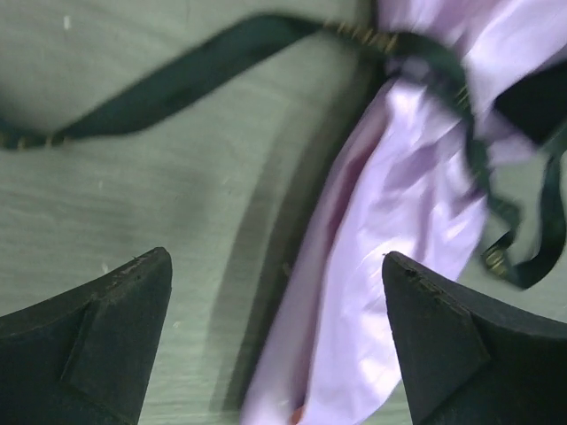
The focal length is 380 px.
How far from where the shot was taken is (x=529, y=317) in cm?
8.2

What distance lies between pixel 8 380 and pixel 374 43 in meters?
0.232

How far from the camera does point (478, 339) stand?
76 mm

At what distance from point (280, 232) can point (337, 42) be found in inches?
4.84

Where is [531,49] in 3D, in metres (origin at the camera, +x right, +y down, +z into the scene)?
(0.133, -0.088, 0.205)

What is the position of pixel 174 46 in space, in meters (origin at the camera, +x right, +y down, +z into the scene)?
(-0.054, -0.083, 0.191)

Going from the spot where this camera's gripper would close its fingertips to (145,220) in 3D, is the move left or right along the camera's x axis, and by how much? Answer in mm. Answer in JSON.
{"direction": "left", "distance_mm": 67}

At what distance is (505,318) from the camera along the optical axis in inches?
3.15

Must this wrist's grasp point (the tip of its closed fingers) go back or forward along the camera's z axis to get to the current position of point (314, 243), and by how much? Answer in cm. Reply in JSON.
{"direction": "forward", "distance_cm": 6.9}

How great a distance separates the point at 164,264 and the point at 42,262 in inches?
2.96

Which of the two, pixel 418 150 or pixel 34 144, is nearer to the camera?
pixel 34 144

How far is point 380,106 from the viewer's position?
8.68 inches

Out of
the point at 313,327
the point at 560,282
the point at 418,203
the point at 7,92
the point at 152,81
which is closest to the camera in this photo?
the point at 7,92

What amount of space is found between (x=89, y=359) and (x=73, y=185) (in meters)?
0.115

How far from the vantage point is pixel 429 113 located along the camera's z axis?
0.223m

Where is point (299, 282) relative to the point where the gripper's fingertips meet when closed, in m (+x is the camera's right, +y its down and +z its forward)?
(0.012, 0.021, 0.069)

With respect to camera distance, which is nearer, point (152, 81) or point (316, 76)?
point (152, 81)

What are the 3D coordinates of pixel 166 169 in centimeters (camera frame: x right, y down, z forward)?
(-6.0, -2.2, 19.6)

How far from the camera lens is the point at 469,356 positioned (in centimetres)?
8.0

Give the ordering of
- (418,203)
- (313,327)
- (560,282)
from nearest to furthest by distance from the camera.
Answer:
1. (313,327)
2. (418,203)
3. (560,282)

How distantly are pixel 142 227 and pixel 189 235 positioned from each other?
0.081ft

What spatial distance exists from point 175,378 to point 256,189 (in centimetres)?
11.5

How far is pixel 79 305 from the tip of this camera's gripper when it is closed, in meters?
0.076

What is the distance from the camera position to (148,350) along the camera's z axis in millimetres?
124

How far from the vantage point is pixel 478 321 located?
0.078 meters

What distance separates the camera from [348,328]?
8.53 inches

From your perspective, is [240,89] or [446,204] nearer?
[240,89]
